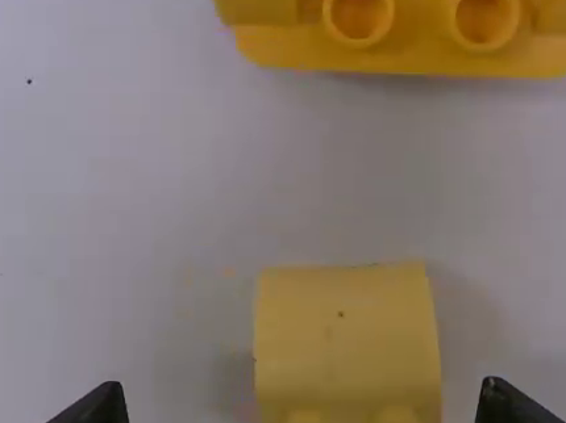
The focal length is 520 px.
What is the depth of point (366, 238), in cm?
10.0
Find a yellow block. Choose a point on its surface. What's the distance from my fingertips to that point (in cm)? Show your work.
Where the fingertips would meet: at (304, 409), depth ≈ 9.5 cm
Yellow block: at (346, 346), depth ≈ 8.4 cm
Ahead = object depth - fingertip depth = 8.4 - 9.5 = -1.1 cm
Right of the fingertips ≈ 0.7 cm
Down from the fingertips ≈ -1.4 cm
Straight-line distance = √(ahead² + right² + down²) = √((-1.1)² + 0.7² + (-1.4)²) = 1.9 cm
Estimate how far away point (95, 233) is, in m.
0.10
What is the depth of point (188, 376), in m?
0.11
